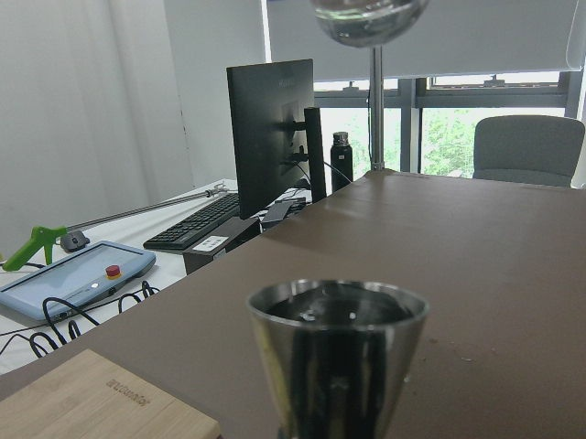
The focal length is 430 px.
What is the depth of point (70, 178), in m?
2.526
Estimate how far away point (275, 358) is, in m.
0.100
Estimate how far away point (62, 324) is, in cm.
80.7
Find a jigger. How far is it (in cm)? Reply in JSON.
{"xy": [336, 340], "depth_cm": 9.1}
